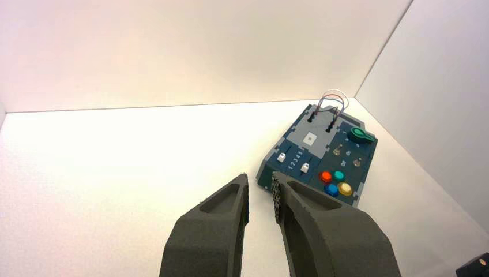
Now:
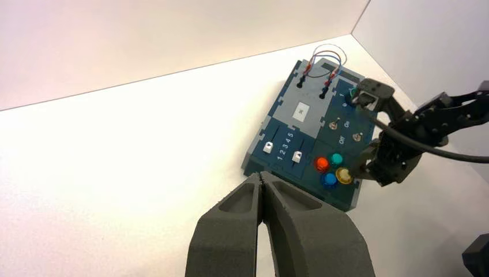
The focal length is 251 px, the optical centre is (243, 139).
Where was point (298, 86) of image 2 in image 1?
[309, 121]
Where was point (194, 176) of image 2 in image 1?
[215, 179]
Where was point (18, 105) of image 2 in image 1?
[86, 107]
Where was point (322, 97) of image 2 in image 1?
[327, 131]
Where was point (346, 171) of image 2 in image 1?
[346, 185]
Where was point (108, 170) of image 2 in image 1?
[145, 163]
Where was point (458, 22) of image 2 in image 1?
[437, 87]
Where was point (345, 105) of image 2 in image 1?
[347, 139]
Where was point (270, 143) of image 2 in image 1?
[283, 154]
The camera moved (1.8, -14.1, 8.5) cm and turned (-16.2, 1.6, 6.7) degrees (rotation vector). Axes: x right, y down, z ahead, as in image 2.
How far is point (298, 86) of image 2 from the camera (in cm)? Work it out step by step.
Match in image 1: (309, 121)
Lens distortion: small
Without the rotation = (309, 121) rotated by (16.2, -1.6, -6.7) degrees = (299, 39)
Parallax in y = 39 − 86 = -47 px
Pixels from centre = 39 − 139 = -100 px
Depth = (focal length × move down − pixels from centre × move ahead) ÷ parallax = (251 × (-14.1) − (-100) × 8.5) ÷ (-47) = (-3539.1 − (-850)) ÷ (-47) = -2689.1 ÷ (-47) = 57.2 cm
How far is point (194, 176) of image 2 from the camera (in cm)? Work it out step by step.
Match in image 1: (215, 179)
Lens distortion: small
Without the rotation = (215, 179) rotated by (16.2, -1.6, -6.7) degrees = (209, 111)
Parallax in y = 111 − 176 = -65 px
Pixels from centre = 111 − 139 = -28 px
Depth = (focal length × move down − pixels from centre × move ahead) ÷ parallax = (251 × (-14.1) − (-28) × 8.5) ÷ (-65) = (-3539.1 − (-238)) ÷ (-65) = -3301.1 ÷ (-65) = 50.8 cm
